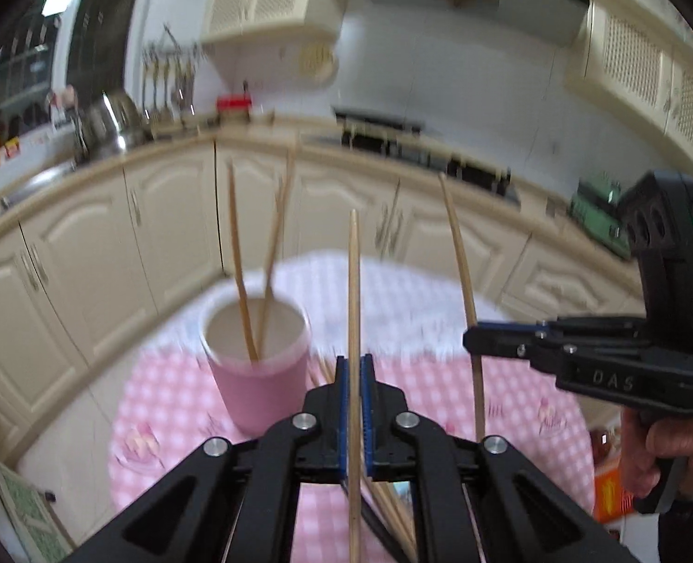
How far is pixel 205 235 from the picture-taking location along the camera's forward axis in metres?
1.22

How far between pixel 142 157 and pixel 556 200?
1676mm

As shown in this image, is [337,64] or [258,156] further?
[337,64]

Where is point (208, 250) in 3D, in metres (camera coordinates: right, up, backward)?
(-0.674, 0.157, -1.278)

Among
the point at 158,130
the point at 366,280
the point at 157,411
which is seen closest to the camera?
the point at 157,411

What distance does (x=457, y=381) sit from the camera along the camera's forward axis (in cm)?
30.5

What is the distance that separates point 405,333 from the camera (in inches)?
13.96

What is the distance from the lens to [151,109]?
1069mm

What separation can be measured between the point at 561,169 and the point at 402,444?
1.39 m

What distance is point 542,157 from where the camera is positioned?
96.3cm

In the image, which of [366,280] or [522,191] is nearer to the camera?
[366,280]

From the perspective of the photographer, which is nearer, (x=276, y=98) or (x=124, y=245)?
(x=124, y=245)

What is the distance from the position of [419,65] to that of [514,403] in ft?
4.50

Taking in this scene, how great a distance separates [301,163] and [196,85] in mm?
1129

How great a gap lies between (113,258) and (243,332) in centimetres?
97.0

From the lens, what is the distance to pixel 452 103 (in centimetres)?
105.0

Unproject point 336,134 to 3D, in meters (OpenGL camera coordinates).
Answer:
(-0.046, 0.651, -1.144)

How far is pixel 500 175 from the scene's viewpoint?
2.877ft

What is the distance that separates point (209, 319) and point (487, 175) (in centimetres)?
101.2

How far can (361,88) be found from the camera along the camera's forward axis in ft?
3.90

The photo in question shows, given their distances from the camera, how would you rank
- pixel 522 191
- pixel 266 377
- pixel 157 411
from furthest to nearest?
pixel 522 191
pixel 157 411
pixel 266 377

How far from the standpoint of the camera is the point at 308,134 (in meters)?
1.07

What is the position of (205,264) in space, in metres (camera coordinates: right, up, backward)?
(-0.698, 0.091, -1.296)
